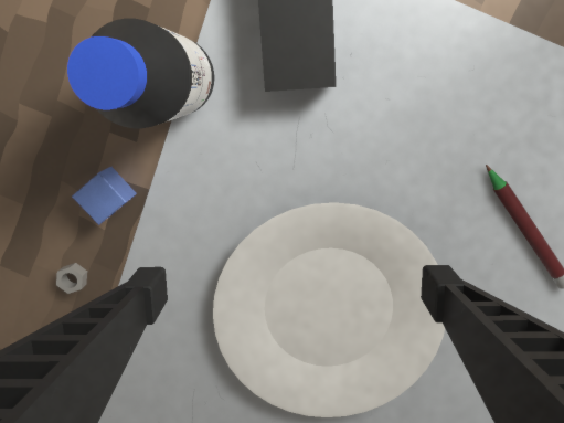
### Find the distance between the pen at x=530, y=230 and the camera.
36.5 cm

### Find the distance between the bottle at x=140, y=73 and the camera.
21.4 cm

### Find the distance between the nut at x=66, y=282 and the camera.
38.9 cm

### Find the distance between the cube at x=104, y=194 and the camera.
34.7 cm

